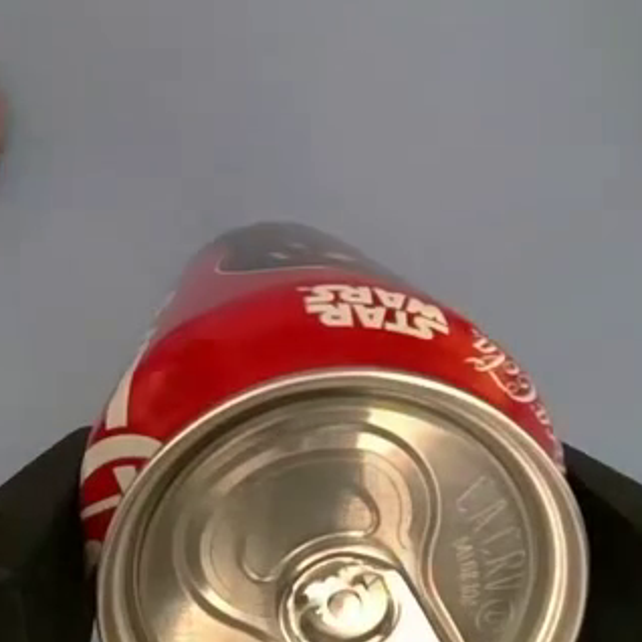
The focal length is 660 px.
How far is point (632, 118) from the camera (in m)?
0.21
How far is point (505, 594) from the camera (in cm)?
7.6
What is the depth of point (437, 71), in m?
0.21
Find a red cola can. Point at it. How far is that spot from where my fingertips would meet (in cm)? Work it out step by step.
Where the fingertips would meet: pixel (318, 462), depth: about 10.9 cm
Red cola can: pixel (348, 491), depth: about 7.4 cm
Forward = object depth - fingertip depth = 7.4 - 10.9 = -3.5 cm
Right of the fingertips: about 0.0 cm
Down from the fingertips: about -0.3 cm
Total distance = sqrt(forward^2 + right^2 + down^2) = sqrt((-3.5)^2 + 0.0^2 + (-0.3)^2) = 3.5 cm
